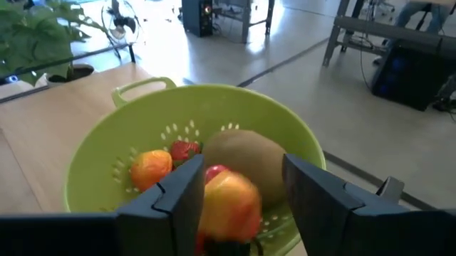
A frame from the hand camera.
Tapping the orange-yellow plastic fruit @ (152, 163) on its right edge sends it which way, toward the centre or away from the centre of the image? away from the centre
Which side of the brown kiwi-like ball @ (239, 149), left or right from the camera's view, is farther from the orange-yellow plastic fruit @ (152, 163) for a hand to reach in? right
